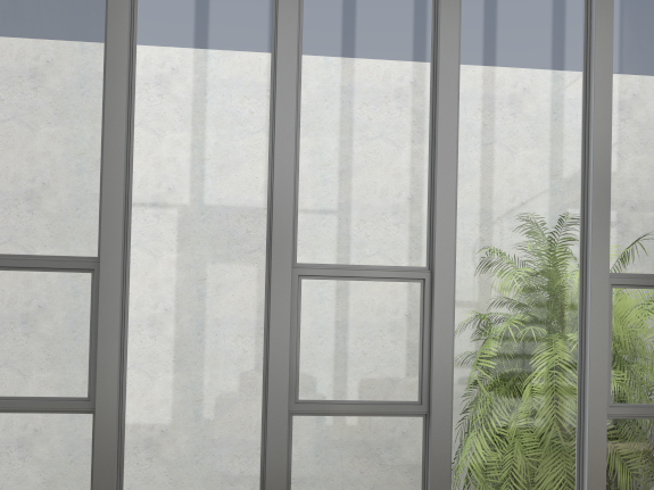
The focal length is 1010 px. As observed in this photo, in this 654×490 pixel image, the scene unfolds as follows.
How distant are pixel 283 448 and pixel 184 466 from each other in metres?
0.56

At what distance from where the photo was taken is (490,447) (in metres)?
5.72

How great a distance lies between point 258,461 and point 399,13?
2678mm

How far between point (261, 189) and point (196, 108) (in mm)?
573

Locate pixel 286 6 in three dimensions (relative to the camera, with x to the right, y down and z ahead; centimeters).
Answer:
(-22, -132, 572)

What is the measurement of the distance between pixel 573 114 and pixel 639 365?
153 cm

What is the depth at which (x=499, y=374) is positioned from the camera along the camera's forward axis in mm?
5753

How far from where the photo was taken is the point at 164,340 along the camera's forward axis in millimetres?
5639

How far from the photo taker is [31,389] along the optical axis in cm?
557

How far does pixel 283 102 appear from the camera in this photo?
567 centimetres

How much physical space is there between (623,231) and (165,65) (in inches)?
110

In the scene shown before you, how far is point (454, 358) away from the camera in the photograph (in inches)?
226

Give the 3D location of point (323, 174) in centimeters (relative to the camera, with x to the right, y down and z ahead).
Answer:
(-2, -40, 577)

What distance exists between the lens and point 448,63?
5.75m

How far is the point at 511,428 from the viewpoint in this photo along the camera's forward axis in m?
5.73

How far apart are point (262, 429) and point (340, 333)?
2.26 feet

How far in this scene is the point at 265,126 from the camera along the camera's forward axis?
5772 mm

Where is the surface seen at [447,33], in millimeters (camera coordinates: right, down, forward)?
(688, -1201, 5766)
